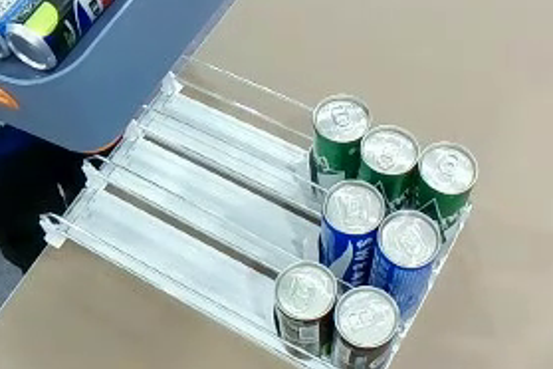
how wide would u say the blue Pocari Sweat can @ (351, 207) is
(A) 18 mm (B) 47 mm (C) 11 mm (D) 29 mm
(B)
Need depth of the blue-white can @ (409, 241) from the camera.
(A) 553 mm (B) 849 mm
(A)
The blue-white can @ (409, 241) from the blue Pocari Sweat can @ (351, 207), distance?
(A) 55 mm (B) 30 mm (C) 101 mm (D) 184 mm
(A)
